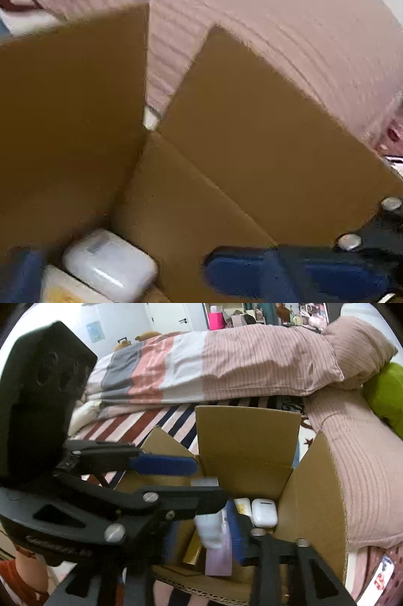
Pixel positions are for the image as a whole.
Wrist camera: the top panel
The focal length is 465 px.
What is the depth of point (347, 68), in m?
0.392
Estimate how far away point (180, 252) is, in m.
0.267
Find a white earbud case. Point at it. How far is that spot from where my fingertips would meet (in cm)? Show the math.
Where the fingertips would meet: pixel (151, 254), depth ≈ 13.1 cm
White earbud case: pixel (109, 266), depth ≈ 27.2 cm
Forward = object depth − fingertip depth = 27.2 − 13.1 = 14.1 cm
Right of the fingertips ≈ -2.5 cm
Down from the fingertips ≈ 4.5 cm
Distance = √(forward² + right² + down²) = √(14.1² + (-2.5)² + 4.5²) = 15.0 cm
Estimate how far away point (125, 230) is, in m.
0.294
